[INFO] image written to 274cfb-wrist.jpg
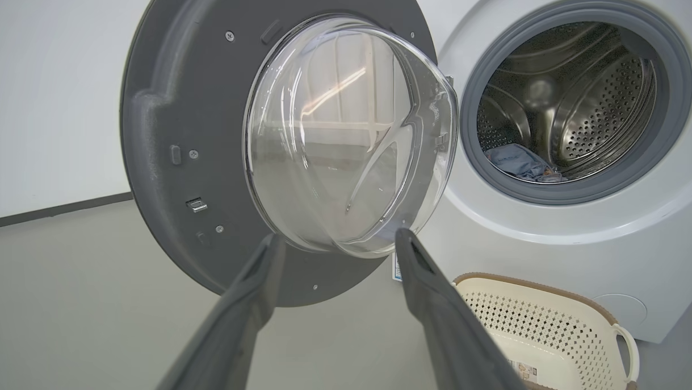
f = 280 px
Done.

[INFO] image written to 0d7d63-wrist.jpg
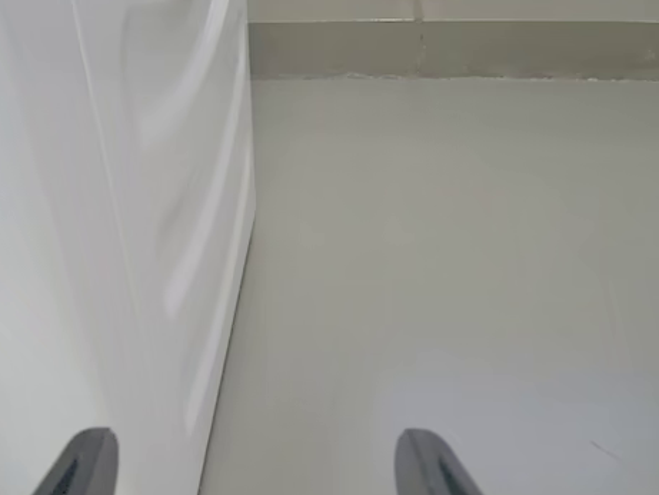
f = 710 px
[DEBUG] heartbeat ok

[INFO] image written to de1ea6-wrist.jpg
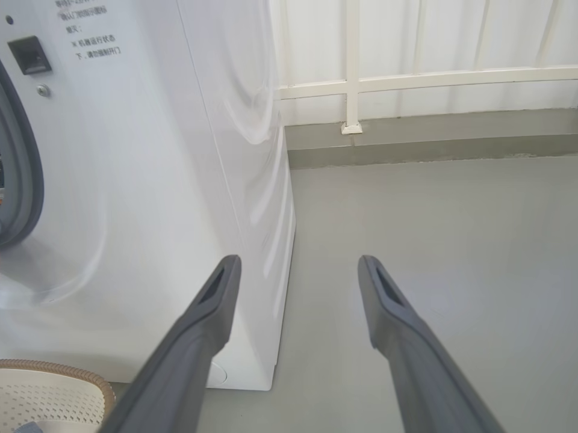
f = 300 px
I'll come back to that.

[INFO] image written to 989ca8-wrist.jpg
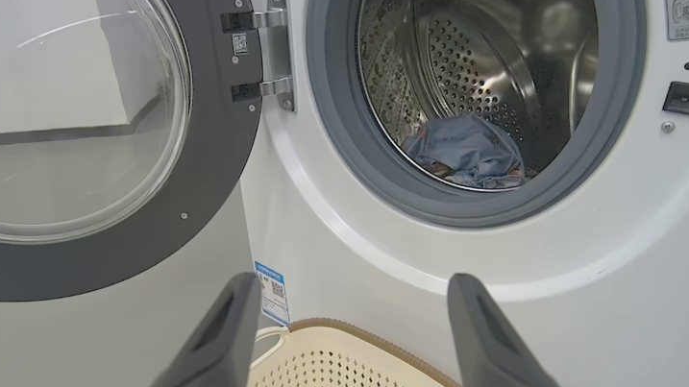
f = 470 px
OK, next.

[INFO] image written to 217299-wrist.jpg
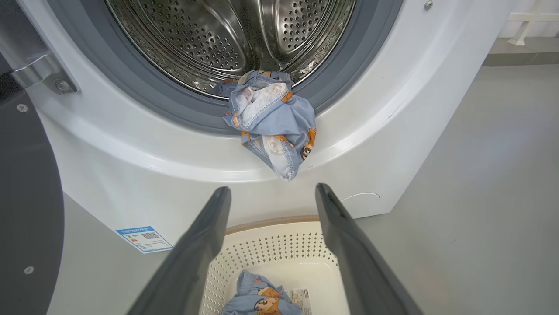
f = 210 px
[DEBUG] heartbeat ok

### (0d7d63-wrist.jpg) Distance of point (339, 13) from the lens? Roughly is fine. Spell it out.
Eighty-eight centimetres.

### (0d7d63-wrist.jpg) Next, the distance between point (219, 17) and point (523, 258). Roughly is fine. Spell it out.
Thirty-four centimetres.

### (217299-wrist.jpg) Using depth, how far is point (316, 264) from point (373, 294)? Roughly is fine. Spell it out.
Forty-three centimetres.

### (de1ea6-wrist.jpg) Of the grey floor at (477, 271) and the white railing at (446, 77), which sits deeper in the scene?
The white railing.

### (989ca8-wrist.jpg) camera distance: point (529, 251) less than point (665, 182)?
No.

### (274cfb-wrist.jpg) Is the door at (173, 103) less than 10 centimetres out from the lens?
No.

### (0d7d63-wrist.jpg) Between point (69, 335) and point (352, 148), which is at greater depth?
Point (352, 148).

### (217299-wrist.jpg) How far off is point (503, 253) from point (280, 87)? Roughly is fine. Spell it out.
Fifty-eight centimetres.

